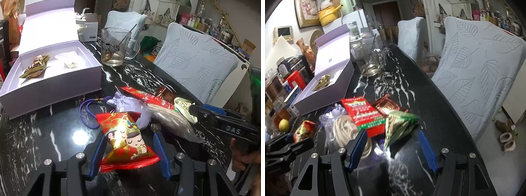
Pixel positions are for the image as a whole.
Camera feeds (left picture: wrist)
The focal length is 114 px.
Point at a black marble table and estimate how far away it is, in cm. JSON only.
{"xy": [37, 138], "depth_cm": 13.1}
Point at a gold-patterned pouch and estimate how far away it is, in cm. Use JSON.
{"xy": [34, 67], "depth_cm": 20.9}
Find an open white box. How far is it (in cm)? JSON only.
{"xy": [55, 82], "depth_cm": 16.5}
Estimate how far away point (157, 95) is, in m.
0.236
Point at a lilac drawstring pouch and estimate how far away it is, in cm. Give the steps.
Pixel: (124, 101)
Endpoints: (114, 96), (150, 121)
Apparent size = sqrt((150 - 114)**2 + (121 - 96)**2) = 44 px
Physical size ~ 7.5 cm
Distance = focal length * physical size / apparent size = 114 * 7.5 / 44 = 19.4 cm
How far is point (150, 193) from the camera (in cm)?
11.3
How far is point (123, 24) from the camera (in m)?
0.674
